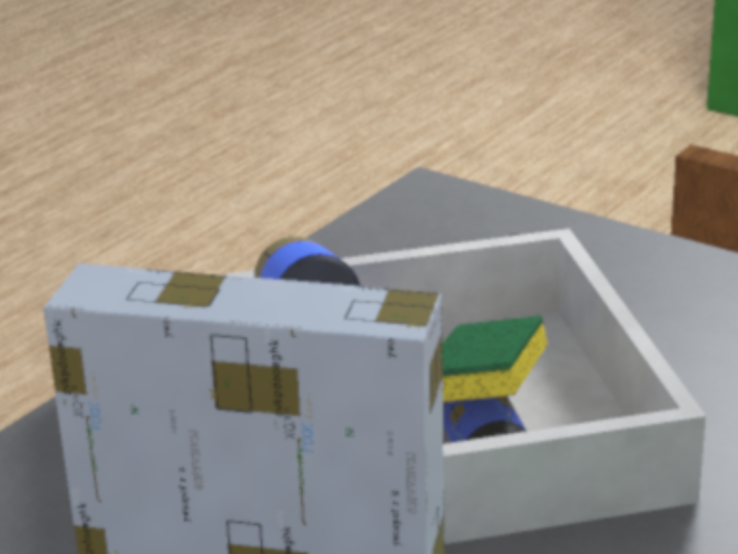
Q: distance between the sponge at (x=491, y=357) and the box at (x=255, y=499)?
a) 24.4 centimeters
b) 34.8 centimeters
b
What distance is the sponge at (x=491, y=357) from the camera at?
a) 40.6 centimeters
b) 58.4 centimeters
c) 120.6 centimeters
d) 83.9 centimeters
c
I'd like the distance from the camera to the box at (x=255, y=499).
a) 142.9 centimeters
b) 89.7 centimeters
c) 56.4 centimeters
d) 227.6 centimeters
b
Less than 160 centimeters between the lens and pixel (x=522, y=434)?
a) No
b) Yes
b
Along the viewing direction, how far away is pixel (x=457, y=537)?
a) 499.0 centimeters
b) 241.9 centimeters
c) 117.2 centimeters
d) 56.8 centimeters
c
